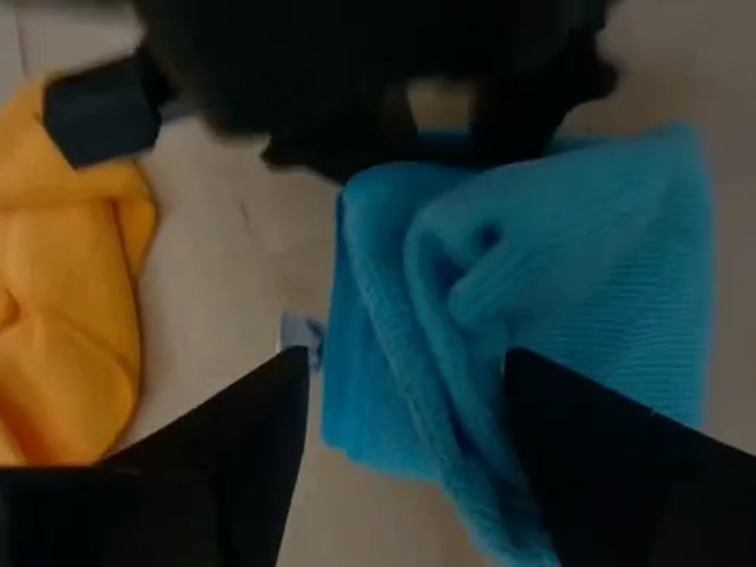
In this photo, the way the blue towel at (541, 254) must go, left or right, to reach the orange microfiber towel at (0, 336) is left.
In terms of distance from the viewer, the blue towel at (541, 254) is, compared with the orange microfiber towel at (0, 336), closer.
